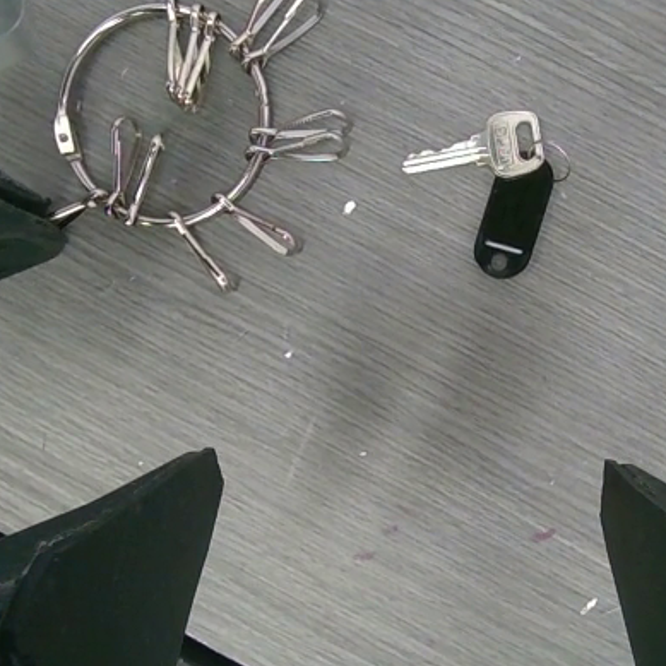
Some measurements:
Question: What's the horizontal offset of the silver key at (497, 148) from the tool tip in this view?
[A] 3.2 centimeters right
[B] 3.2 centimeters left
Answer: A

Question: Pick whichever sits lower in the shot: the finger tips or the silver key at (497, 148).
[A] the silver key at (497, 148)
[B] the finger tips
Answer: B

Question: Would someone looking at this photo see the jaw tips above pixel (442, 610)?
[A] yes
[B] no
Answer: A

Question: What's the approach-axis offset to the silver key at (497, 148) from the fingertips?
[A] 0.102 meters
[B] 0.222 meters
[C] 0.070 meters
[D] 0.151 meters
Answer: D

